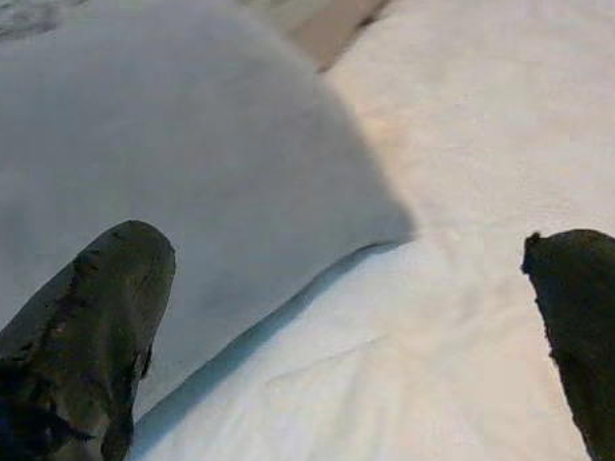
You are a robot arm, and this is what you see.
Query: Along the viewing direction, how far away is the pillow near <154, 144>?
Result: about 0.283 meters
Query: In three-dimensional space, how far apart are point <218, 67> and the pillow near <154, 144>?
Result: about 0.077 meters
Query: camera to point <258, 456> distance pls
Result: about 0.306 meters
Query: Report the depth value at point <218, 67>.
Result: about 0.330 meters
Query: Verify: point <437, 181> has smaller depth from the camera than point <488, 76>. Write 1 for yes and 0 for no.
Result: 1
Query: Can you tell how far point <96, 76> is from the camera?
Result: about 0.289 meters
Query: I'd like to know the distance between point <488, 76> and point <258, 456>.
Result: about 0.529 meters
